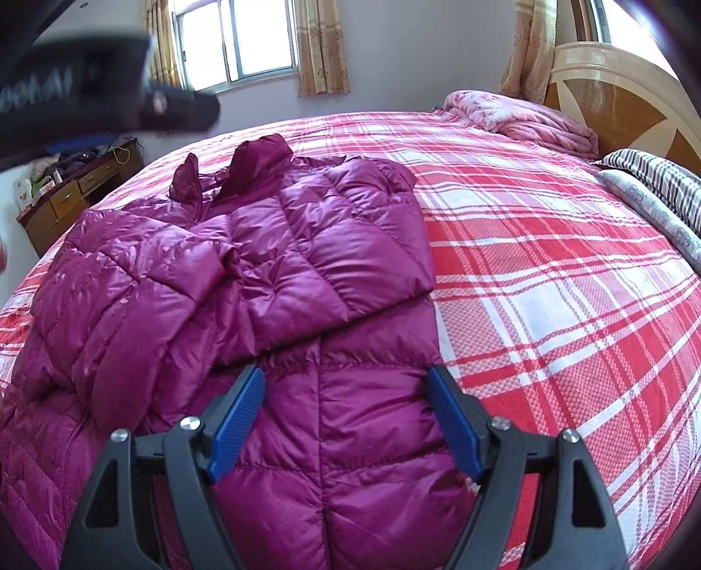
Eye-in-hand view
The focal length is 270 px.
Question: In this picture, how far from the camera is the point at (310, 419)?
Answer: 10.4cm from the camera.

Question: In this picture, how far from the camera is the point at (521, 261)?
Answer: 17.9cm from the camera.

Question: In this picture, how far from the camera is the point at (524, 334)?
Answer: 13.1cm from the camera.

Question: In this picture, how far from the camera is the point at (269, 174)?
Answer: 27.8cm from the camera.

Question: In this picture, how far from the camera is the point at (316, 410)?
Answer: 10.7cm from the camera.

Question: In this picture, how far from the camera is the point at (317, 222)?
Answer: 17.7cm from the camera.

